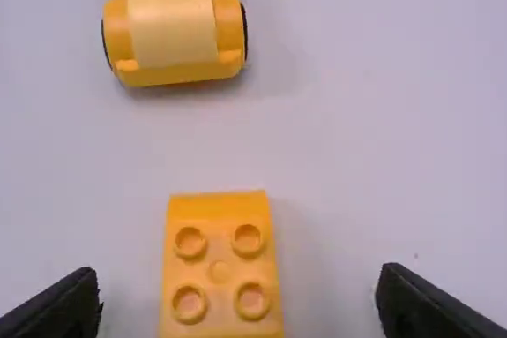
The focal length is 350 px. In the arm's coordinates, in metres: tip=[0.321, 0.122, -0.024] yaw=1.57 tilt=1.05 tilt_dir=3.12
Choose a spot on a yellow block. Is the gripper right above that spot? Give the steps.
Yellow block: at (221, 318)
Where the gripper would land: (239, 285)
Error right in the image ~ -0.005 m
Error up in the image ~ -0.008 m
Image right, in the arm's axes = (cos(yaw), sin(yaw)) = (cos(1.57), sin(1.57)) = (0.001, 1.000)
Image up, in the arm's axes = (-sin(yaw), cos(yaw)) = (-1.000, 0.001)
Move = error right * image right + error up * image up = -0.005 * (0.001, 1.000) + (-0.008) * (-1.000, 0.001) = (0.008, -0.005) m
Goal = tip + move = (0.321, 0.122) + (0.008, -0.005) = (0.329, 0.117) m
Length of the move = sqrt(0.008**2 + (-0.005)**2) = 0.009 m
Lined up (within 0.02 m)? 0.009 < 0.02, so yes
